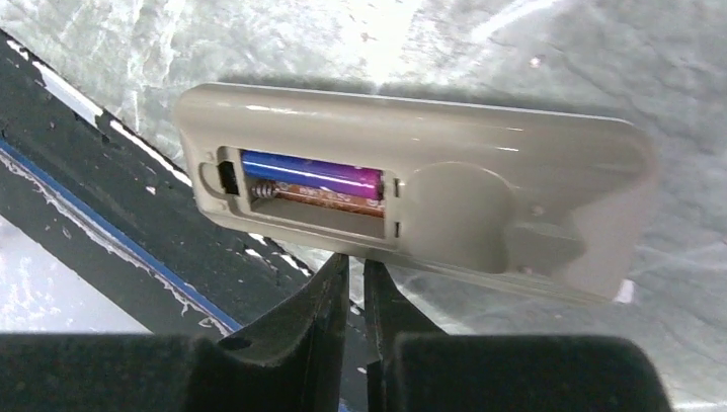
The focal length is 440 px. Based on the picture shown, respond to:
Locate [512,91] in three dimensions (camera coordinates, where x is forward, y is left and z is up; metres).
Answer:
(0.108, -0.037, 0.028)

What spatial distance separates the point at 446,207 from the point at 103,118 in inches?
5.78

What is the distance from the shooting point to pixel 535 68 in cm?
10.3

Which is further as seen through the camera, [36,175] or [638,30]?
[36,175]

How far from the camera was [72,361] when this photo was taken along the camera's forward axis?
0.107ft

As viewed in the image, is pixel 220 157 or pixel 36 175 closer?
pixel 220 157

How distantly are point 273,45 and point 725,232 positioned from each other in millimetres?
129

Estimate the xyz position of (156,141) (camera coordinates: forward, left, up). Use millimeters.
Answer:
(171, 80, 25)

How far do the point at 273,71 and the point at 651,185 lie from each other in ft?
0.34

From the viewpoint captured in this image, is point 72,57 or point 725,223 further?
point 72,57

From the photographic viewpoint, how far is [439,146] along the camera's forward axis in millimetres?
99

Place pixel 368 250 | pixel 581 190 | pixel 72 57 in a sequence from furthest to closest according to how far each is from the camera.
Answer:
pixel 72 57
pixel 368 250
pixel 581 190

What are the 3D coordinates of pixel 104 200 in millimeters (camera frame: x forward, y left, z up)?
(205, 120, 2)

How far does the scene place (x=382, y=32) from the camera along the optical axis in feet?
0.38

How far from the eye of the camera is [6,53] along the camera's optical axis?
0.18 metres

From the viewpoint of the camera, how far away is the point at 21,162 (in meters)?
0.21

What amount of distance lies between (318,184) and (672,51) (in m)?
0.09

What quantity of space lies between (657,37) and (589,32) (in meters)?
0.01

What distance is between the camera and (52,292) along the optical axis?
0.899ft

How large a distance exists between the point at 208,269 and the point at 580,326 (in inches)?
5.96

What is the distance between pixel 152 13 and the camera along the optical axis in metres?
0.14

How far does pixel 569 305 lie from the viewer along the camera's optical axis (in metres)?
0.13

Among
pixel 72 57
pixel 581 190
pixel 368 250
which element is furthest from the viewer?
pixel 72 57
